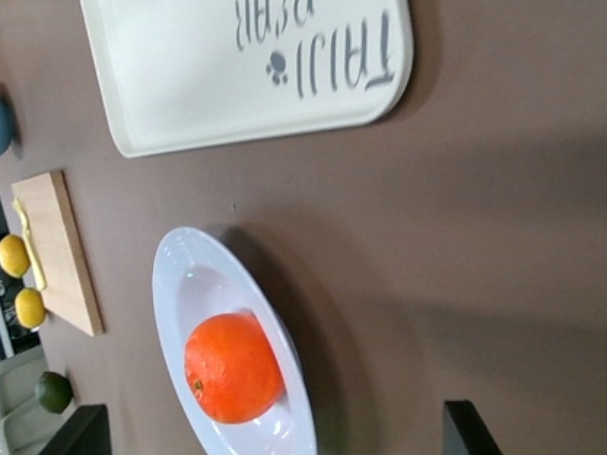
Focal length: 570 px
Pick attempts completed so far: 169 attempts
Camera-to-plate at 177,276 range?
~44.8 cm

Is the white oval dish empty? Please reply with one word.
No

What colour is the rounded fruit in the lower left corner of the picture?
Dark green

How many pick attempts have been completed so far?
So far, 169 pick attempts have been completed.

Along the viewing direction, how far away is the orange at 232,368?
~36.8 cm

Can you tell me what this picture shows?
A brownish tabletop holds an orange in a white oval dish, a white tray with grey lettering, a wooden board, two yellow fruits and a dark green one.

